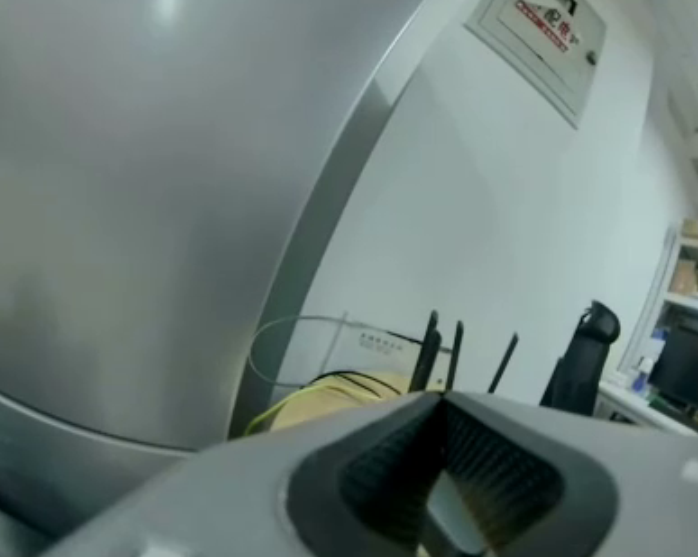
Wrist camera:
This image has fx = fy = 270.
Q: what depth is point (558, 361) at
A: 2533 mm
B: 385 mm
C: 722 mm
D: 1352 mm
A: C
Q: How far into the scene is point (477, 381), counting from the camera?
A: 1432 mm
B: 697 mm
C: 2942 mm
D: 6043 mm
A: B
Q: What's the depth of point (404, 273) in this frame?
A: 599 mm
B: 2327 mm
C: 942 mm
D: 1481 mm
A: A
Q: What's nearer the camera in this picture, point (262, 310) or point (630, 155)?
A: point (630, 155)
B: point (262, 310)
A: B
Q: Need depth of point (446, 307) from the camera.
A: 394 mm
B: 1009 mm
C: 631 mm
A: C
